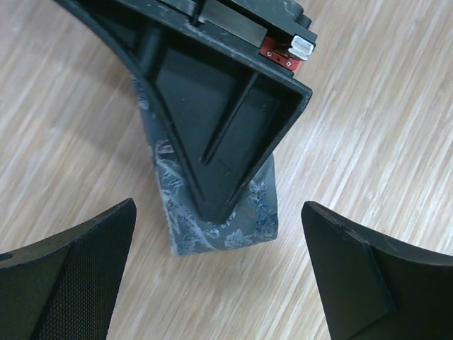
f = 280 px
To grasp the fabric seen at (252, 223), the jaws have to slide right.
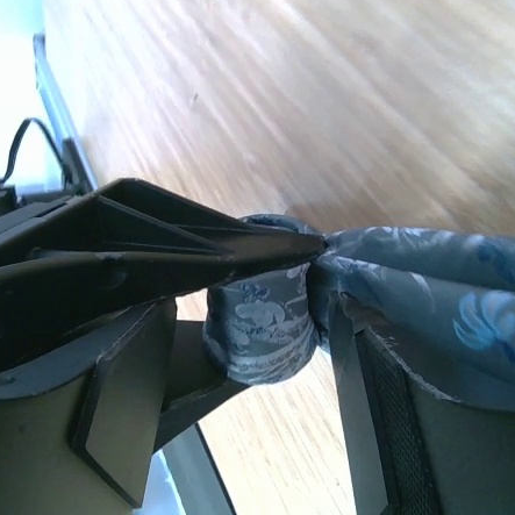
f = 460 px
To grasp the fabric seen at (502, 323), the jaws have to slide right.
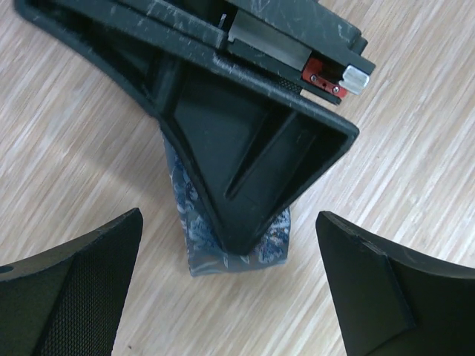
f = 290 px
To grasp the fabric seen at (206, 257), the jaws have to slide left.
